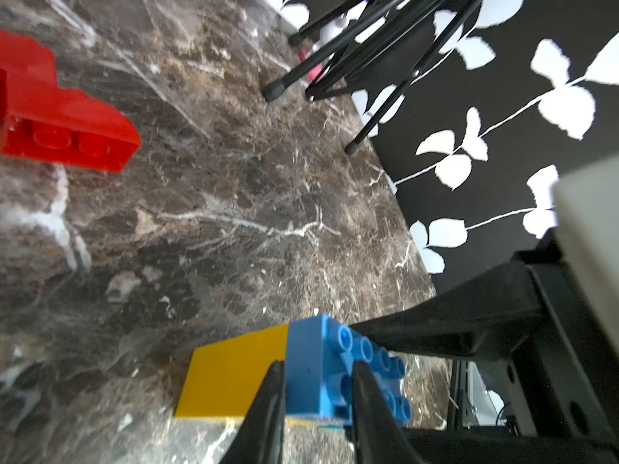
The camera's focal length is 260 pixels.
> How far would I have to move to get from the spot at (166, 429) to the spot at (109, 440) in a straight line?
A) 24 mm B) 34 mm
A
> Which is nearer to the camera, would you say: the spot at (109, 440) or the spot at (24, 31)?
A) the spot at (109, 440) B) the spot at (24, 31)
A
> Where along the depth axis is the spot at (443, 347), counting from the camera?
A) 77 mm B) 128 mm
B
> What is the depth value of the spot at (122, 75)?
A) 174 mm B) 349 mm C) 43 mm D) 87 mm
A
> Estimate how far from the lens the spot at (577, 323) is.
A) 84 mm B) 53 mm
A
